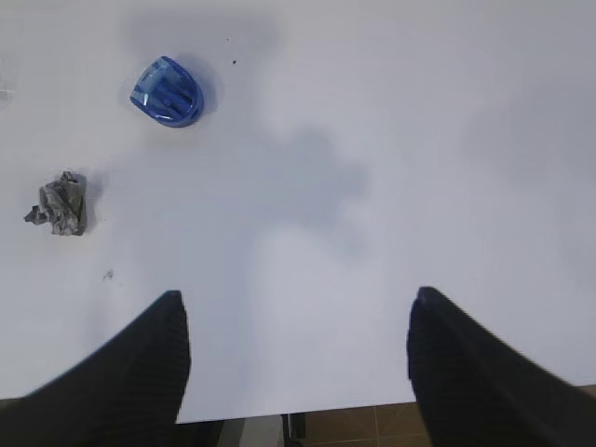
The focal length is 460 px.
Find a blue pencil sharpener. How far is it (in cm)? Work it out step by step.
Position in the image: (169, 91)
Opposite edges: (142, 74), (199, 117)
Size in pixels = √((199 − 142)² + (117 − 74)²) = 71 px
Real size ≈ 4.2 cm
Depth = focal length × real size ÷ size in pixels = 460 × 4.2 ÷ 71 = 27.2 cm
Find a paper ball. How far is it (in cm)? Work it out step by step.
Position in the image: (60, 203)
Opposite edges: (51, 230), (77, 174)
Size in pixels = √((77 − 51)² + (230 − 174)²) = 62 px
Real size ≈ 4.0 cm
Depth = focal length × real size ÷ size in pixels = 460 × 4.0 ÷ 62 = 29.7 cm
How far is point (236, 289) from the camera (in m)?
0.292
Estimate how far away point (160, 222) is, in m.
0.294
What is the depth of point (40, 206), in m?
0.268
